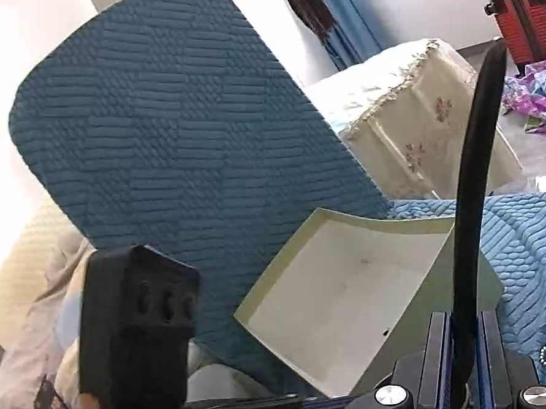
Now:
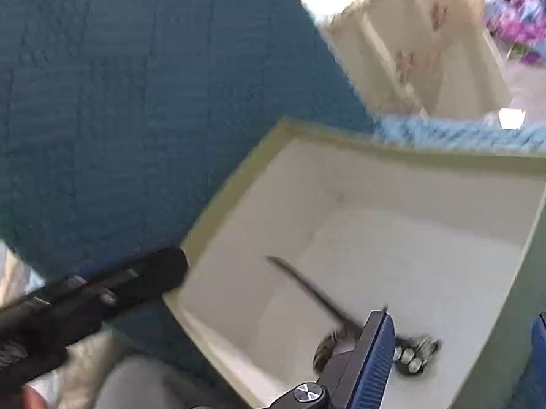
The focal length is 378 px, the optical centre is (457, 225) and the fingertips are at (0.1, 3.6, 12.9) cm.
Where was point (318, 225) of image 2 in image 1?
[349, 279]
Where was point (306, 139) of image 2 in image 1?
[336, 220]
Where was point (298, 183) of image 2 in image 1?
[333, 251]
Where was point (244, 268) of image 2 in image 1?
[296, 307]
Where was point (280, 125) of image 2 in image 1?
[316, 212]
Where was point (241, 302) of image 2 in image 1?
[292, 329]
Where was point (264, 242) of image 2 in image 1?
[309, 289]
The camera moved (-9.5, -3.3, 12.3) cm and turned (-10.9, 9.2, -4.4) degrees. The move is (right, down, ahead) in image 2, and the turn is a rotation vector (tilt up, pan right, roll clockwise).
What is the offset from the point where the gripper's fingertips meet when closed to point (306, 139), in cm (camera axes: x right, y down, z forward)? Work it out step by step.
Same point in image 1: (336, 220)
Lens distortion: too large to triangulate
Depth ≈ 28.7 cm
Right of the camera ≈ -12.4 cm
Down from the camera ≈ -7.0 cm
From the fingertips = (right, down, depth) − fingertips = (-12.4, -7.0, 28.7) − (0.1, 3.6, 12.9) = (-12.5, -10.6, 15.8) cm
Between the fingers? no
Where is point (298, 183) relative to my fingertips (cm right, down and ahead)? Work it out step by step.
Same point in image 1: (333, 251)
Lens distortion: significant, but it mostly cancels in the depth
Without the rotation = (333, 251) rotated by (10.9, -9.2, 4.4) degrees = (261, 165)
Shift in x = 261 − 298 = -37 px
Pixels from centre = 261 − 457 = -196 px
Depth = (focal length × move right − pixels from centre × move ahead) ÷ shift = (378 × (-9.5) − (-196) × 12.3) ÷ (-37) = (-3591 − (-2410.8)) ÷ (-37) = -1180.2 ÷ (-37) = 31.9 cm
Right of the camera ≈ -14.4 cm
Down from the camera ≈ -3.8 cm
From the fingertips = (right, down, depth) − fingertips = (-14.4, -3.8, 31.9) − (0.1, 3.6, 12.9) = (-14.5, -7.4, 19.0) cm
Between the fingers? no
